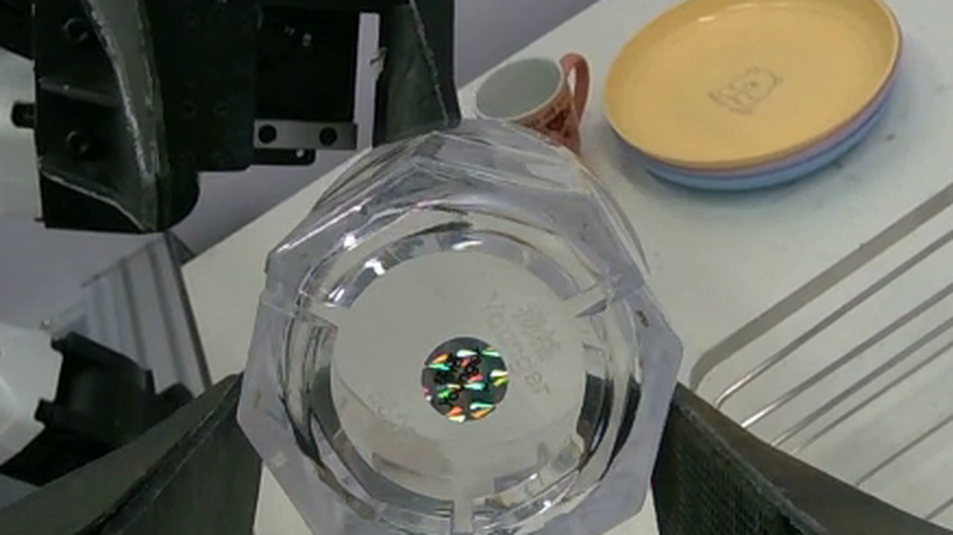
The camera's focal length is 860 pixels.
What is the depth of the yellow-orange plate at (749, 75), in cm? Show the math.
True span ~ 19.5 cm
Opposite edges: (612, 123), (894, 21)
Apparent span = sqrt((894 - 612)**2 + (123 - 21)**2) = 300 px
Depth = focal length * true span / apparent span = 860 * 19.5 / 300 = 55.9 cm
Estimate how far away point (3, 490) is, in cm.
67.2
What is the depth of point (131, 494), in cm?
8.9
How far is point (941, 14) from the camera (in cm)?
61.1
